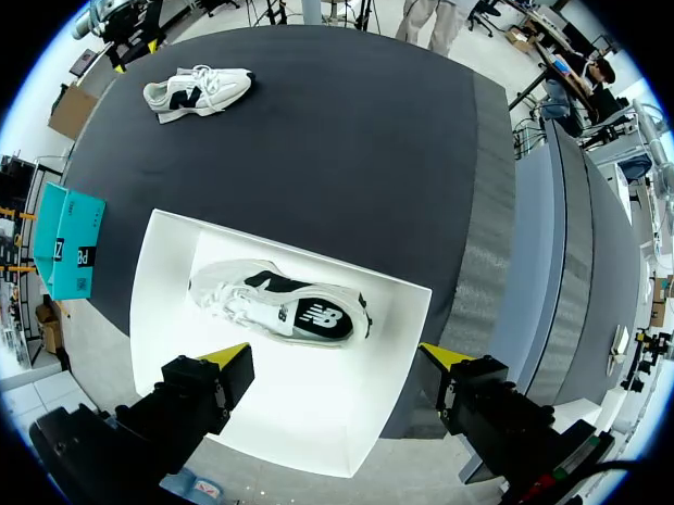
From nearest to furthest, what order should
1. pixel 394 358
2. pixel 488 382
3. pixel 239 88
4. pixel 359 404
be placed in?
pixel 488 382, pixel 394 358, pixel 359 404, pixel 239 88

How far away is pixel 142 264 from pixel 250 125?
33.5 cm

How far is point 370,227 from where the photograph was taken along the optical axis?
0.385 m

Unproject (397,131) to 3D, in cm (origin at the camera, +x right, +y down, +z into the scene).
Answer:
(12.0, -24.1, 40.2)

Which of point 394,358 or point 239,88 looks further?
point 239,88

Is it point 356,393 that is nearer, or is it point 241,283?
point 241,283

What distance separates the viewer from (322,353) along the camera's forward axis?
1.194ft

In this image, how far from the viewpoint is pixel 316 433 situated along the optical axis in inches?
12.88

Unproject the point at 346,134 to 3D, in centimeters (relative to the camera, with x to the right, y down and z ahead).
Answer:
(1.8, -22.7, 39.9)

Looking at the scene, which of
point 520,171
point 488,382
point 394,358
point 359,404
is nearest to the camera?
point 488,382

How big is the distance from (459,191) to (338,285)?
0.966ft

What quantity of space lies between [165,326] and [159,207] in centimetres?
25.3

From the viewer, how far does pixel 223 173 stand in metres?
0.389

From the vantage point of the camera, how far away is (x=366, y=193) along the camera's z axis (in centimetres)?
38.9

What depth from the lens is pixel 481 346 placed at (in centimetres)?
37.3

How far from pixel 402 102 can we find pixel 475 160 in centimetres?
20.0

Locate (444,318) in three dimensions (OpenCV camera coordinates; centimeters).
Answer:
(19.6, 11.9, 37.4)

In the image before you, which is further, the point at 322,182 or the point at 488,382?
the point at 322,182

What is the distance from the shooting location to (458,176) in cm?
39.7

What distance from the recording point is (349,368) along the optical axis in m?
0.362

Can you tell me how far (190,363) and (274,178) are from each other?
0.371 metres

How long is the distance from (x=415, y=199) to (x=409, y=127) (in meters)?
0.160

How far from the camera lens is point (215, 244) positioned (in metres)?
0.376
